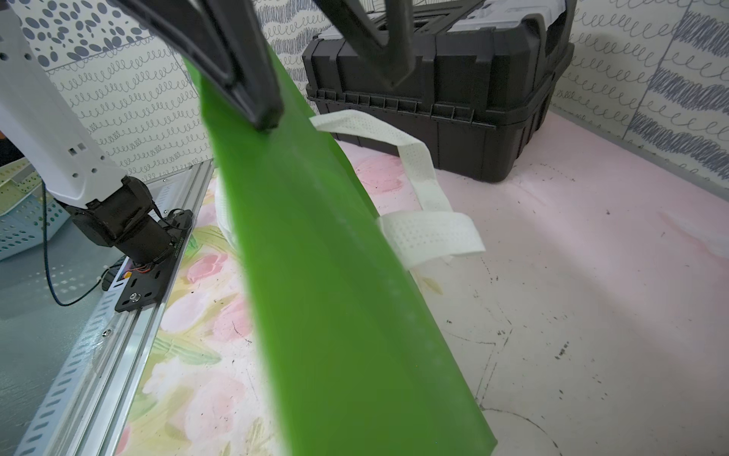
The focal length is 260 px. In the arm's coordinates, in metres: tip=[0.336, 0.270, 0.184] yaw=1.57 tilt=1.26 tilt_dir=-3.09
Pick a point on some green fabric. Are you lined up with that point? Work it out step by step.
Green fabric: pixel (370, 388)
Where the gripper would land if it went straight down: (398, 441)
Offset right in the image: about 0.007 m, after correcting for the viewing angle (in raw pixels, the point is left of the landing spot)
Offset up in the image: about -0.014 m, after correcting for the viewing angle (in raw pixels, the point is above the landing spot)
Image right, in the arm's axes = (cos(yaw), sin(yaw)) = (cos(1.57), sin(1.57)) = (0.001, 1.000)
Image up, in the arm's axes = (-sin(yaw), cos(yaw)) = (-1.000, 0.001)
Move = offset right * image right + offset up * image up = 0.007 * (0.001, 1.000) + (-0.014) * (-1.000, 0.001) = (0.014, 0.007) m
Target = tip + move = (0.336, 0.270) + (0.014, 0.007) = (0.350, 0.277) m
Length of the move = sqrt(0.014^2 + 0.007^2) = 0.016 m
Lined up (within 0.02 m)? 0.016 < 0.02, so yes
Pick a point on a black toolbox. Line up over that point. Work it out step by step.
Black toolbox: pixel (469, 103)
Where the gripper would land if it went straight down: (398, 441)
Offset right in the image: about 0.127 m
Offset up in the image: about 0.293 m
Image right, in the arm's axes = (cos(yaw), sin(yaw)) = (cos(1.57), sin(1.57)) = (0.001, 1.000)
Image up, in the arm's axes = (-sin(yaw), cos(yaw)) = (-1.000, 0.001)
Move = offset right * image right + offset up * image up = 0.127 * (0.001, 1.000) + 0.293 * (-1.000, 0.001) = (-0.293, 0.127) m
Target = tip + move = (0.336, 0.270) + (-0.293, 0.127) = (0.043, 0.397) m
Length of the move = sqrt((-0.293)^2 + 0.127^2) = 0.319 m
Already lined up (within 0.02 m)? 0.319 >= 0.02, so no
